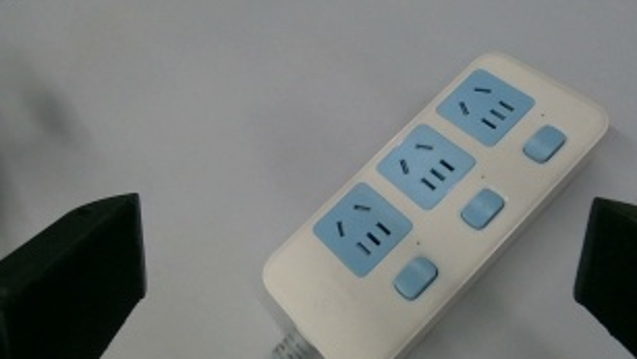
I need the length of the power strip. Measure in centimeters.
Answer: 16.4
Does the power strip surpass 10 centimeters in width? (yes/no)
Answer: no
